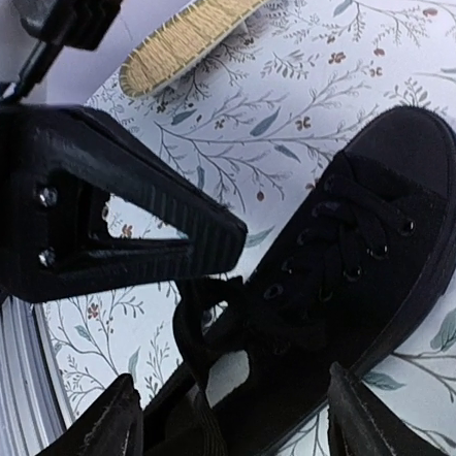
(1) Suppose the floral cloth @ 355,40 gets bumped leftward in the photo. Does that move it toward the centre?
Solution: yes
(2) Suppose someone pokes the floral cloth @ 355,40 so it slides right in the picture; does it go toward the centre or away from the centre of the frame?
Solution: away from the centre
